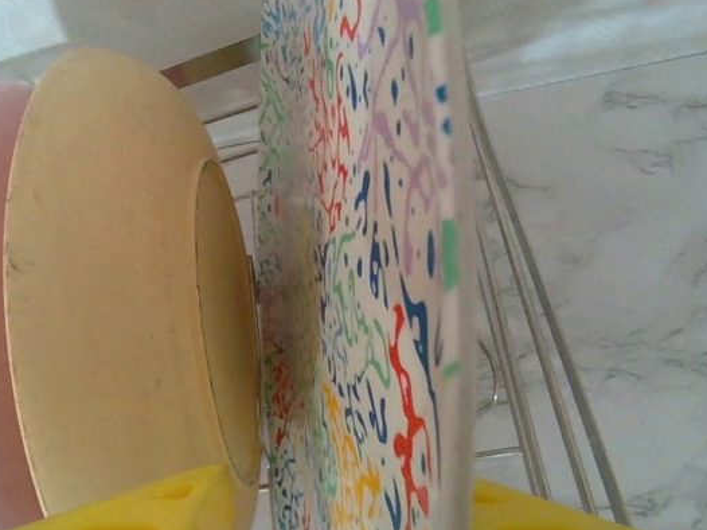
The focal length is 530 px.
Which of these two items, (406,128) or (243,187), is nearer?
(406,128)

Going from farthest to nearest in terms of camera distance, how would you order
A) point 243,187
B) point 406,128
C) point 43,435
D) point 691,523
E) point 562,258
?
point 243,187, point 562,258, point 691,523, point 43,435, point 406,128

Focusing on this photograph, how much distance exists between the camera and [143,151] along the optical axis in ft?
0.45

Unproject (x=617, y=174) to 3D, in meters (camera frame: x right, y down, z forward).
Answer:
(0.141, -0.048, 0.293)

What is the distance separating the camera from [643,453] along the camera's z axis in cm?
23.6

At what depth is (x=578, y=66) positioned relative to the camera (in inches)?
12.41

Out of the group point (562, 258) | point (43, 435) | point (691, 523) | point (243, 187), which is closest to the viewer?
point (43, 435)

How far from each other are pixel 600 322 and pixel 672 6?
16.5 centimetres

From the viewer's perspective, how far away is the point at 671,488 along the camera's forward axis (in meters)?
0.23

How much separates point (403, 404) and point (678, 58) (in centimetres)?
32.1

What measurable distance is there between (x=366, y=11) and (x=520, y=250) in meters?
0.21

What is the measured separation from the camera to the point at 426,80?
0.07 m

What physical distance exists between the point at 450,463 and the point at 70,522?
5.0cm

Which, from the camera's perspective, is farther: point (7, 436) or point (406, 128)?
point (7, 436)

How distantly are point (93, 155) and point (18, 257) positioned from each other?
1.25 inches

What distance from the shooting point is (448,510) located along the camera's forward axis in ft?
0.20

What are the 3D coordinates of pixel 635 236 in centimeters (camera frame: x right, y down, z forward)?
(14.3, -1.4, 27.7)

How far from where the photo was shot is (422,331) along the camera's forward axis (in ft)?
0.23

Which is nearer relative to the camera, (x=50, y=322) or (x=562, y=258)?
(x=50, y=322)

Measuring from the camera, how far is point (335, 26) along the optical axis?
0.13 m

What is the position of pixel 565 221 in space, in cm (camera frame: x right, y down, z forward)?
(11.3, -2.3, 29.0)

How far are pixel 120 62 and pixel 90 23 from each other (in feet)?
0.52

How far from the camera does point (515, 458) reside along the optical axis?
0.814ft
